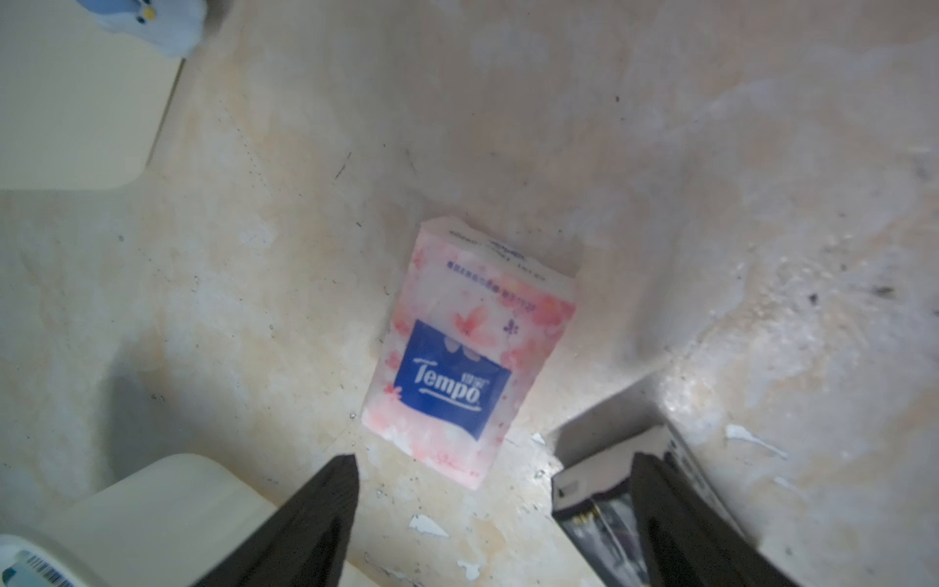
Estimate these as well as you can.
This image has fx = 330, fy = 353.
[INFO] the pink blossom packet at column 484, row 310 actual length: 8 cm
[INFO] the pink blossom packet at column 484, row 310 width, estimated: 5 cm
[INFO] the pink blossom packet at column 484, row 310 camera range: 10 cm
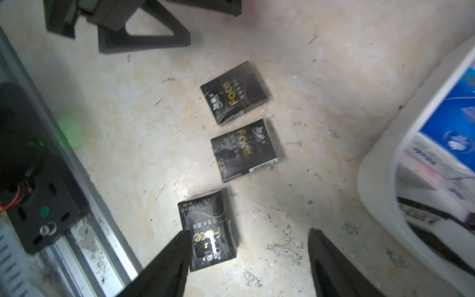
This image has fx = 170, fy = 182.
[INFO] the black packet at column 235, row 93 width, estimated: 6 cm
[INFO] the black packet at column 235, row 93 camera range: 18 cm
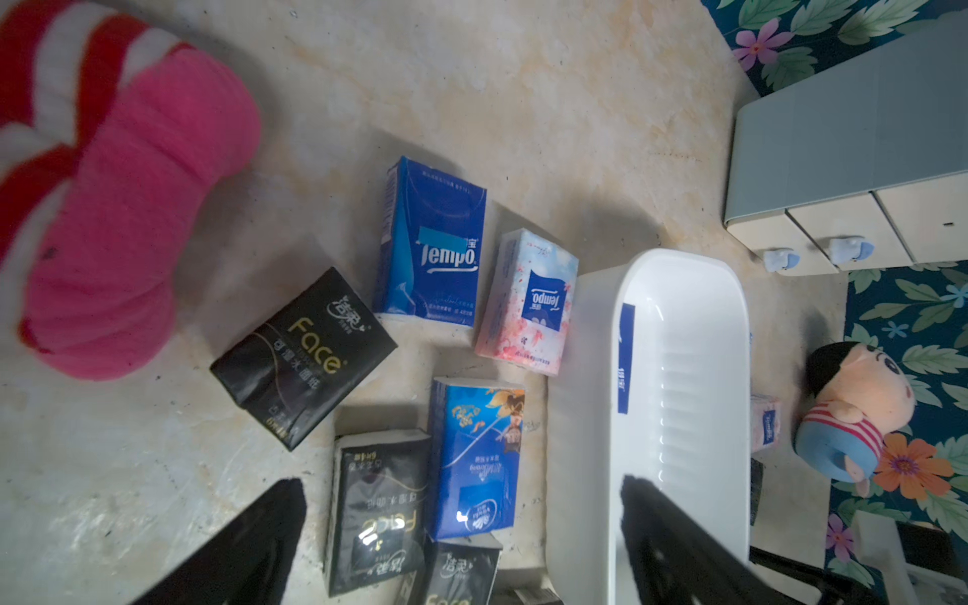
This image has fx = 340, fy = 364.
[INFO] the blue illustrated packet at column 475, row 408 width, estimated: 5 cm
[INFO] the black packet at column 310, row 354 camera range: 14 cm
